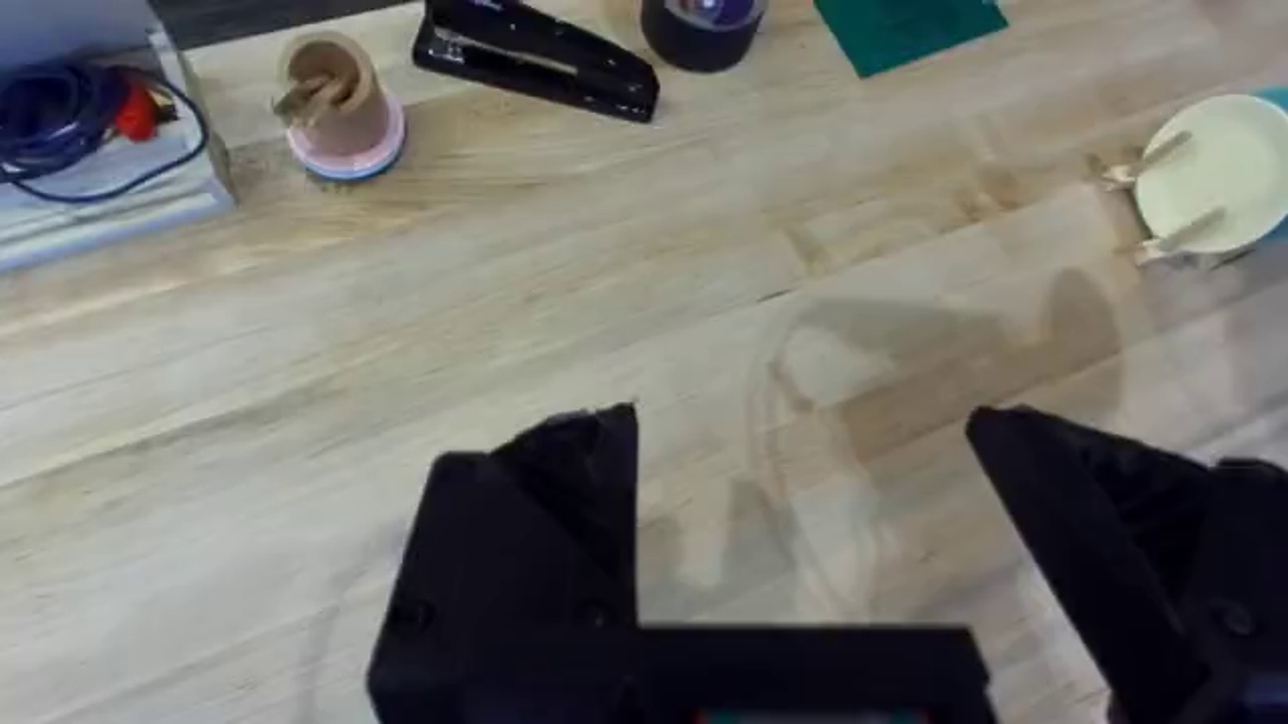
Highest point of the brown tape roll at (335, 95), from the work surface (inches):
3.0
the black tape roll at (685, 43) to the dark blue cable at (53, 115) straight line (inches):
16.6
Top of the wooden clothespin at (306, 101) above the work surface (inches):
2.9
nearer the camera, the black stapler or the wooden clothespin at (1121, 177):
black stapler
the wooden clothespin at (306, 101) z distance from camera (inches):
17.9
